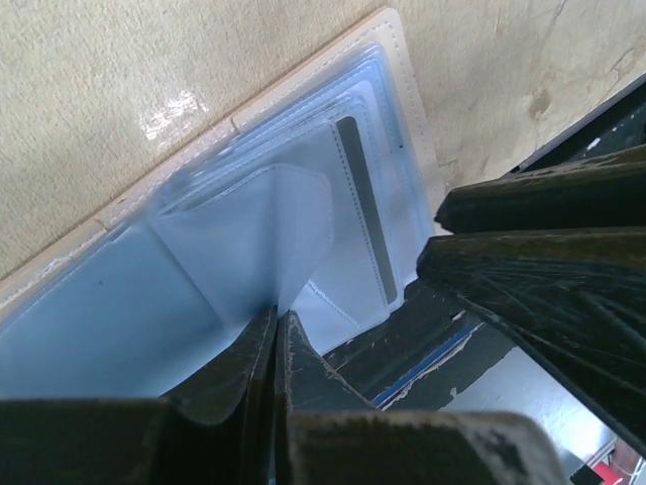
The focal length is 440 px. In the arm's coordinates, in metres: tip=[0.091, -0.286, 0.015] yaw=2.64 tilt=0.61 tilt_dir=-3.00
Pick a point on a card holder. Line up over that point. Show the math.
Card holder: at (69, 334)
Spot straight below the gripper: (270, 307)
Gap right in the image: about -0.062 m
Gap up in the image: about 0.013 m (measured parallel to the ground, though from here the point appears below the landing spot)
Image right, in the arm's axes = (cos(yaw), sin(yaw)) = (cos(2.64), sin(2.64)) = (-0.877, 0.481)
Image up, in the arm's axes = (-sin(yaw), cos(yaw)) = (-0.481, -0.877)
Move = gap right * image right + gap up * image up = -0.062 * (-0.877, 0.481) + 0.013 * (-0.481, -0.877) = (0.048, -0.041) m
Target = tip + move = (0.091, -0.286) + (0.048, -0.041) = (0.139, -0.327) m
Distance to move = sqrt(0.048^2 + (-0.041)^2) = 0.063 m
Already lined up (within 0.02 m)? 0.063 >= 0.02, so no
